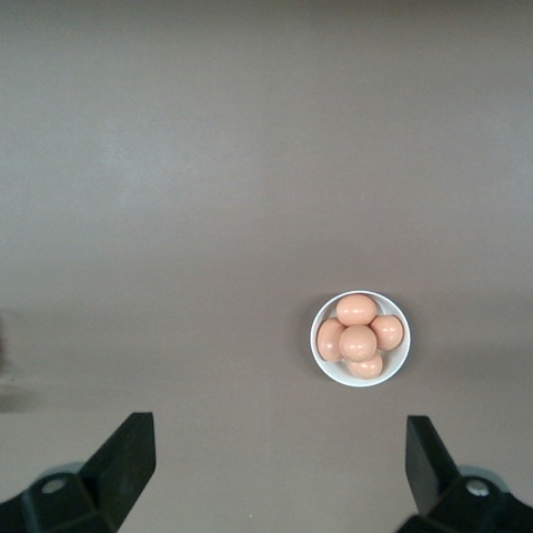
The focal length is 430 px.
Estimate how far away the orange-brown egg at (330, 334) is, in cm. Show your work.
Actual span ≈ 5.3 cm
Opposite edges: (327, 361), (332, 318)
Span in pixels = √((332 - 327)² + (361 - 318)²) = 43 px
Depth = focal length × actual span / span in pixels = 430 × 5.3 / 43 = 53.0 cm
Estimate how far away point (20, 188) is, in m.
0.562
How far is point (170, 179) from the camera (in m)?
0.548
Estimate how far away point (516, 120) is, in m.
0.510
